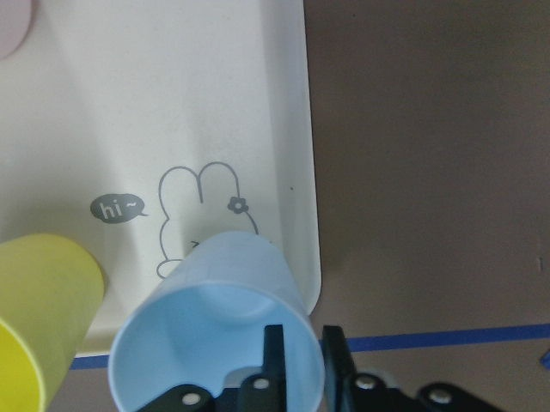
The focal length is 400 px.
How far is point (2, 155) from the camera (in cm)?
22.2
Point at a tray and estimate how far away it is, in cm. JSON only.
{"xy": [155, 126], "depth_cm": 21.6}
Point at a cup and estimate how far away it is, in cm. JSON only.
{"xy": [195, 332], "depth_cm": 19.6}
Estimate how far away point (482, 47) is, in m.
0.208
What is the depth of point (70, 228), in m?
0.222
